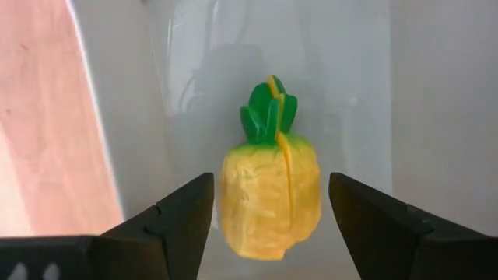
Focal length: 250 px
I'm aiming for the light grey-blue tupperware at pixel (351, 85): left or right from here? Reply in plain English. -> Compared with the jaws, the light grey-blue tupperware at pixel (351, 85) is off to the right.
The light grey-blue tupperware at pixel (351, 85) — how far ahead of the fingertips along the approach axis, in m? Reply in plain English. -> The approach depth from the fingertips to the light grey-blue tupperware at pixel (351, 85) is about 0.036 m.
